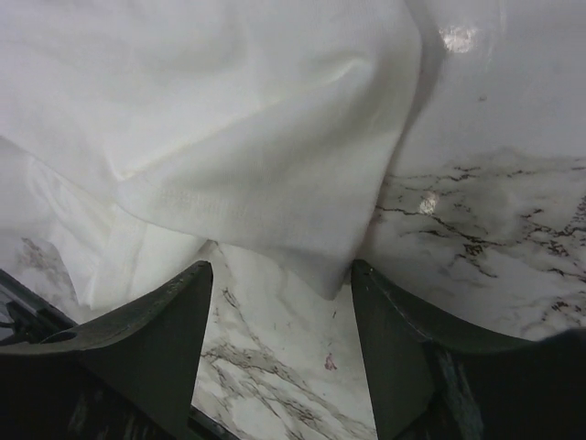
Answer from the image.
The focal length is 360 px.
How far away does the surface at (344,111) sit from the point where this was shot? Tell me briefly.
5 inches from the camera.
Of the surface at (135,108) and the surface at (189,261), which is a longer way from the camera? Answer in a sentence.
It's the surface at (189,261).
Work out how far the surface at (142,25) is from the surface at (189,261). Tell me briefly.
Close to 5 inches.
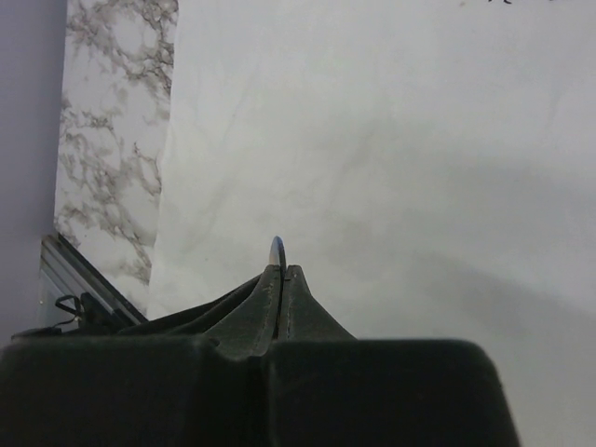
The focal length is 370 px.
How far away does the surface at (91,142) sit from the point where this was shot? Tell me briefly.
22 inches from the camera.
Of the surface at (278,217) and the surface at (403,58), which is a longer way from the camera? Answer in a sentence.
It's the surface at (278,217).
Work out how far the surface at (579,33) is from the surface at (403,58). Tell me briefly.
Close to 4 inches.
